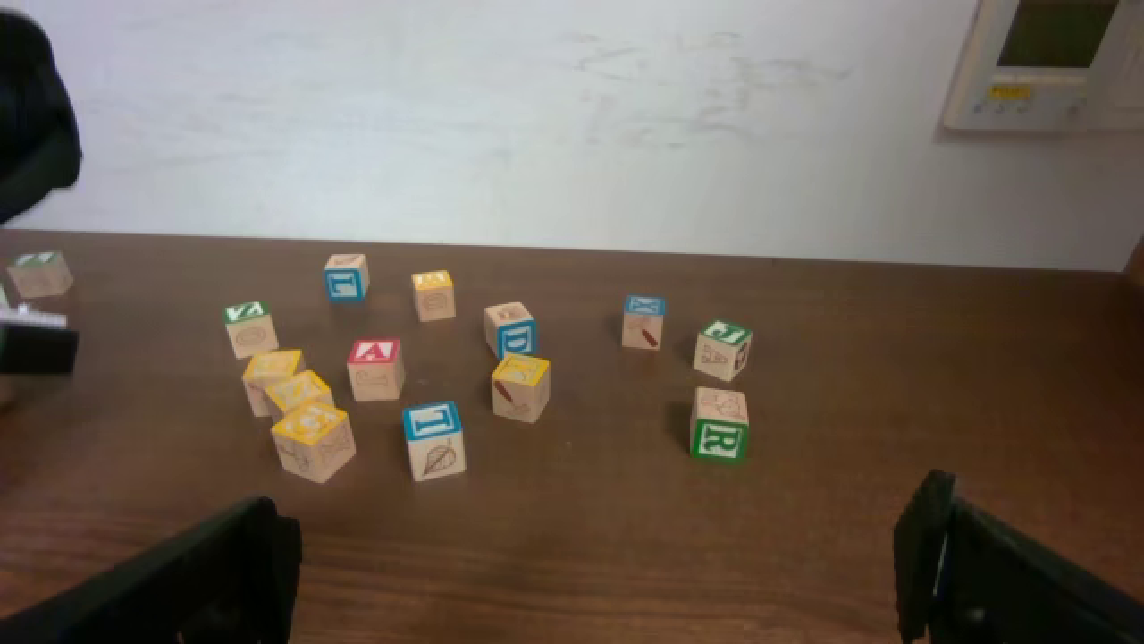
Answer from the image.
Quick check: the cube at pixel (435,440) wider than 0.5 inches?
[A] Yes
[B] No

A

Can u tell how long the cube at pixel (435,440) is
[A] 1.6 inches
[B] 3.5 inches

A

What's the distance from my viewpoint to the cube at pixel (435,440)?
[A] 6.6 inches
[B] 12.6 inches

B

